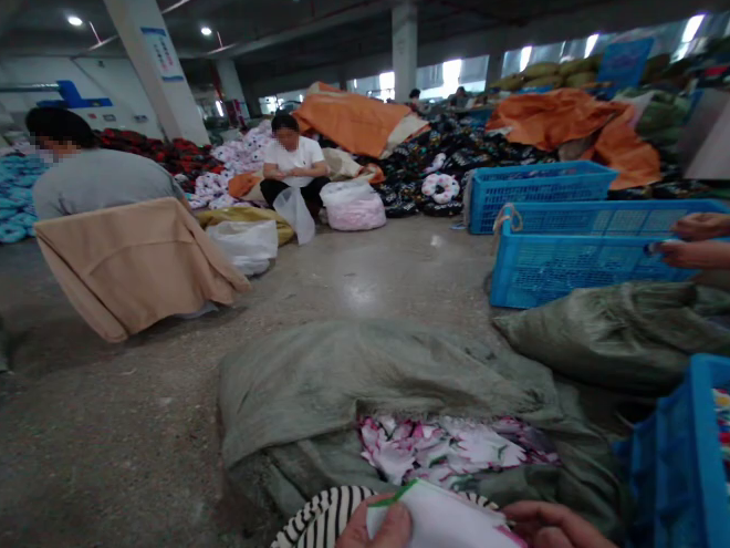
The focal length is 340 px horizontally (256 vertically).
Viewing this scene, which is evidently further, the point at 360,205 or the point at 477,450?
the point at 360,205

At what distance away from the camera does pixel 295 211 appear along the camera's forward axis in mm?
2208

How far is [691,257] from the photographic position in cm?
70.8

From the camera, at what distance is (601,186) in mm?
2029

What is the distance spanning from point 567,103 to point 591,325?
3095 millimetres

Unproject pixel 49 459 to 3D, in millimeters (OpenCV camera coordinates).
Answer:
(-884, 685, 792)

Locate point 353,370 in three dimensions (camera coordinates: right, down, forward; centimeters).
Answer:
(-3.0, 31.8, 80.5)

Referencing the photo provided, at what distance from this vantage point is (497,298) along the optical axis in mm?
1466

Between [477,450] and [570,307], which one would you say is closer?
[477,450]

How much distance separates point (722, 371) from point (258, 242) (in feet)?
5.79

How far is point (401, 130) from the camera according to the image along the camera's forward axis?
10.435 ft

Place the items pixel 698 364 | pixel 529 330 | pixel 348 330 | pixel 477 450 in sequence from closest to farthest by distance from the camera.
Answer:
1. pixel 698 364
2. pixel 477 450
3. pixel 348 330
4. pixel 529 330

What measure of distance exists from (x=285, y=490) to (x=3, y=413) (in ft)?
3.67

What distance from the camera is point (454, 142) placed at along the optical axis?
2.90 meters

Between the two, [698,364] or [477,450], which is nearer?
[698,364]

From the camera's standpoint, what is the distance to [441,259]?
6.573ft

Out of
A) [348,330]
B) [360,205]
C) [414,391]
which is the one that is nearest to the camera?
[414,391]

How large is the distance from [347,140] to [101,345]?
300.5cm

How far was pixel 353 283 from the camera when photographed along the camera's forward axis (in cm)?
174.5

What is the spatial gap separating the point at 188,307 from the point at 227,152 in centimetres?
339.2

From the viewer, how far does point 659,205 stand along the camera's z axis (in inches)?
59.50

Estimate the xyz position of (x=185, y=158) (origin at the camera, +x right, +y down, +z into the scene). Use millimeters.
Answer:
(-2009, -1688, 3854)

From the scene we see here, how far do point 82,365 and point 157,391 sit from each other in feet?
1.48
